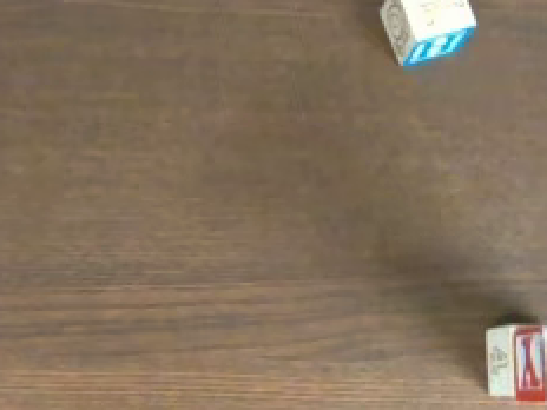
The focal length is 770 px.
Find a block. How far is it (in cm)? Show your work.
Pixel: (427, 8)
Edge pixels: (386, 30), (467, 3)
Size in the image = sqrt((467 - 386)^2 + (30 - 3)^2) = 85 px
Actual size: about 3.8 cm
Depth = focal length * actual size / size in the image = 770 * 3.8 / 85 = 34.4 cm
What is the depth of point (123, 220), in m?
0.360
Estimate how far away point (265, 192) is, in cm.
36.4
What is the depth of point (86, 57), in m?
0.374
